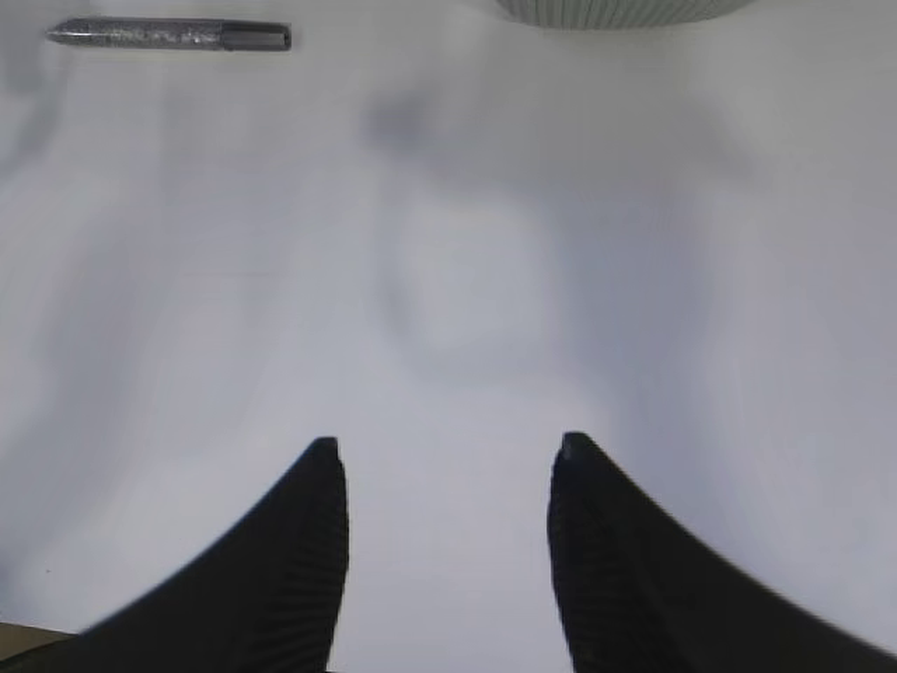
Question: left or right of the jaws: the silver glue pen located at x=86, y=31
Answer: left

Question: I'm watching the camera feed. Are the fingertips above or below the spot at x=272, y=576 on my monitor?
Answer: above

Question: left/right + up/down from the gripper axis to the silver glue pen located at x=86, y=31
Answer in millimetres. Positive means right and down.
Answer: [-181, -55]

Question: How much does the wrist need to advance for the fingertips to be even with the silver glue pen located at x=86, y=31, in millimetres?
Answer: 295

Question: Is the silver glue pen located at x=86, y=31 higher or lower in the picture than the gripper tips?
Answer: higher

